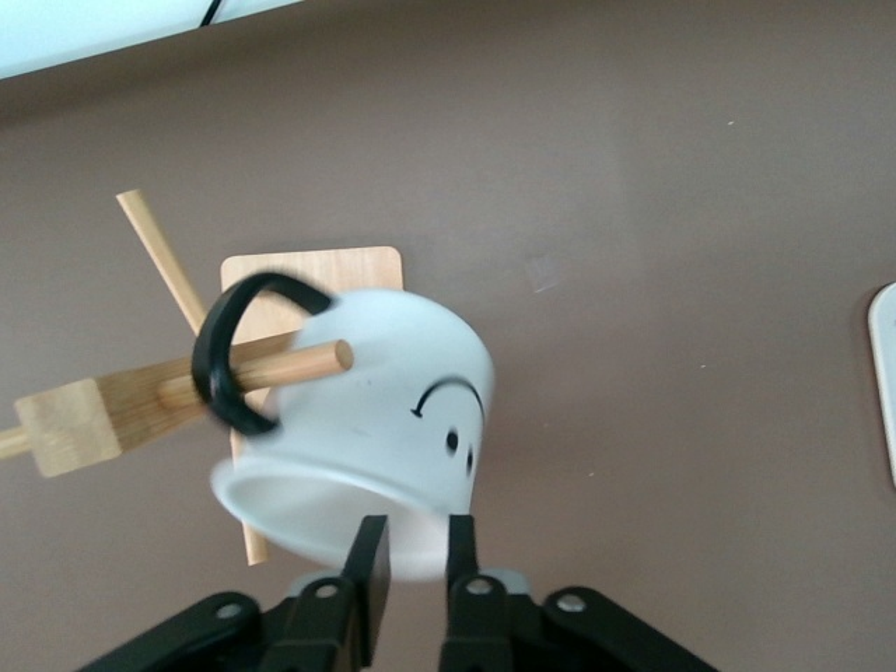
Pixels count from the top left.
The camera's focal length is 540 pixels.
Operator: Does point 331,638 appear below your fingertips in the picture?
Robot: Yes.
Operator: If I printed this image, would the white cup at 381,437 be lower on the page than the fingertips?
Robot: No.
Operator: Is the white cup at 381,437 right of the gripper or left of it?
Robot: left
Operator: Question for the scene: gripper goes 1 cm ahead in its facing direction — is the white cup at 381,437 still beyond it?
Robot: Yes.
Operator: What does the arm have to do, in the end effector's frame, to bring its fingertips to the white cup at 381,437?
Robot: Left: 1.4 cm, up: 2.7 cm, forward: 2.6 cm.
